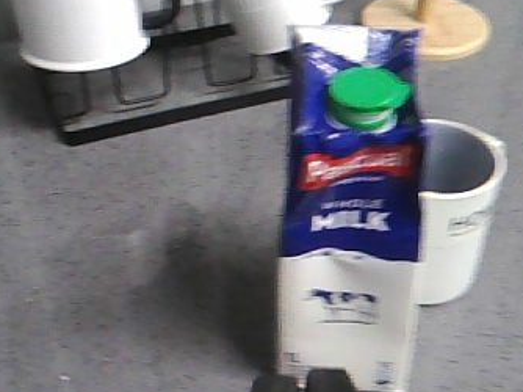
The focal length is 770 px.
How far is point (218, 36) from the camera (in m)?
0.765
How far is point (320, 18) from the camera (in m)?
0.637
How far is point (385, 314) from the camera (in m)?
0.411
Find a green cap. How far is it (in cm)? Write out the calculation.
Location: (368, 93)
Endpoints: (329, 98), (406, 98)
Apparent span = 406 − 329 = 77 px
True span ≈ 3.4 cm
Distance = focal length × true span / apparent span = 770 × 3.4 / 77 = 34.0 cm
